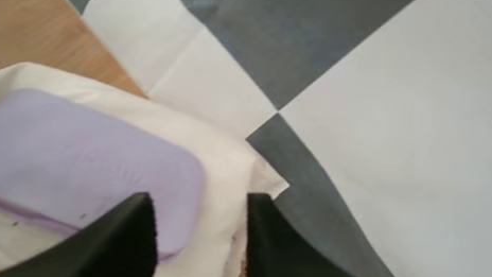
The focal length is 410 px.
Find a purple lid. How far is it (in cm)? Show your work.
Pixel: (50, 160)
Endpoints: (57, 230), (99, 113)
Span in the image = sqrt((99 - 57)**2 + (230 - 113)**2) = 124 px
Real span ~ 6.0 cm
Depth = focal length * real span / span in the image = 410 * 6.0 / 124 = 19.8 cm
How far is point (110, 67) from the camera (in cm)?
31.6
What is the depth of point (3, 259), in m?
0.216
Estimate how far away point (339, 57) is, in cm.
21.1
